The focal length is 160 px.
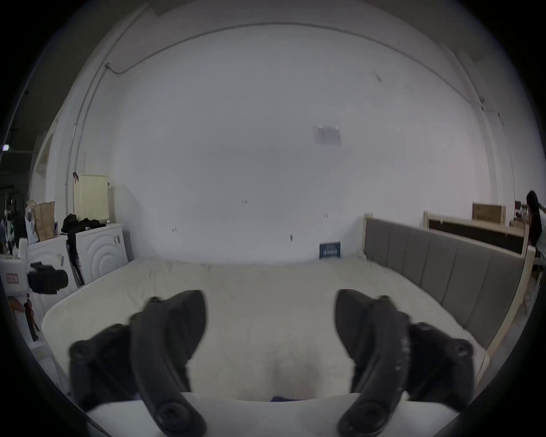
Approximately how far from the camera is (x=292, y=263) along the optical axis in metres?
1.238

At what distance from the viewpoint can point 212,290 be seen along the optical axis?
2.492 feet

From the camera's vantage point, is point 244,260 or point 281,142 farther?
point 244,260

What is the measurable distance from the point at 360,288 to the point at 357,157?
100.4 cm

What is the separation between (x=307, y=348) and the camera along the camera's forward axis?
394 millimetres

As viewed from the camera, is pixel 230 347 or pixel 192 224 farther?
pixel 192 224

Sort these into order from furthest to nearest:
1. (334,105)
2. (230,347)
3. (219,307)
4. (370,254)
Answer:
1. (334,105)
2. (370,254)
3. (219,307)
4. (230,347)

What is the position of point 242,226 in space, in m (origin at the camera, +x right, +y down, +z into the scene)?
(-0.232, 0.053, 1.212)

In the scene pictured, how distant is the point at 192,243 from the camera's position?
1226 mm

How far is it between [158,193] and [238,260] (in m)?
0.928

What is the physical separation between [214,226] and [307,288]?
0.831 metres

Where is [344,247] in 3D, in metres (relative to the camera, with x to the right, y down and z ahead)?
(0.586, 0.232, 1.227)

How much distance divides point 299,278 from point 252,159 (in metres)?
0.895

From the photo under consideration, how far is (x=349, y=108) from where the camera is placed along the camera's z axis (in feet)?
3.627

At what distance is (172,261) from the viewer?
1.183 meters

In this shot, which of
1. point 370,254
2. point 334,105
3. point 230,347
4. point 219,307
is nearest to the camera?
point 230,347

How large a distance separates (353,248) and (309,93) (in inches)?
54.17

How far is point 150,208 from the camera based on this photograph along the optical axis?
120.2 centimetres

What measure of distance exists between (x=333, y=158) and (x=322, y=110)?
1.447 feet

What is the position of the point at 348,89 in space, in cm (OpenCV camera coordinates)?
(70.6, -120.7, 107.9)

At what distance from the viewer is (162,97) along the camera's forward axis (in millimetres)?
1074

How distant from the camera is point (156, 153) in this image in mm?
1150

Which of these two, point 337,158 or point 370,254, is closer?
point 370,254
